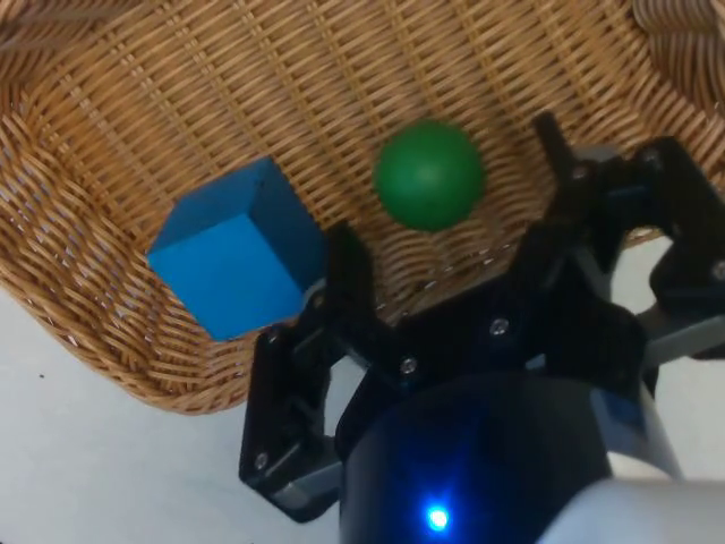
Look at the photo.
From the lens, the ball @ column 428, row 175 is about 27cm away.
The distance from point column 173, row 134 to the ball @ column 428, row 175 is 11cm.
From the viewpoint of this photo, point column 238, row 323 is 29cm away.
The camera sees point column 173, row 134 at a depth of 30cm.
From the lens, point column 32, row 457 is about 46cm away.
